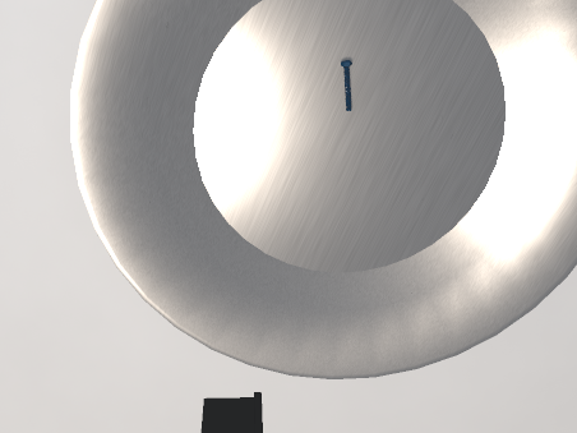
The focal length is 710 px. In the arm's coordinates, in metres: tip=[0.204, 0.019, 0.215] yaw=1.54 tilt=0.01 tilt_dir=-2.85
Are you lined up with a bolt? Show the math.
Bolt: pixel (347, 81)
Where the gripper would land: (323, 105)
Error right in the image ≈ 0.011 m
Error up in the image ≈ 0.012 m
Image right, in the arm's axes = (cos(yaw), sin(yaw)) = (cos(1.54), sin(1.54)) = (0.031, 1.000)
Image up, in the arm's axes = (-sin(yaw), cos(yaw)) = (-1.000, 0.031)
Move = error right × image right + error up × image up = 0.011 × (0.031, 1.000) + 0.012 × (-1.000, 0.031) = (-0.012, 0.011) m
New position = tip + move = (0.204, 0.019) + (-0.012, 0.011) = (0.192, 0.030) m
Length of the move = √((-0.012)² + 0.011²) = 0.016 m
Lined up (within 0.02 m)? 0.016 < 0.02, so yes
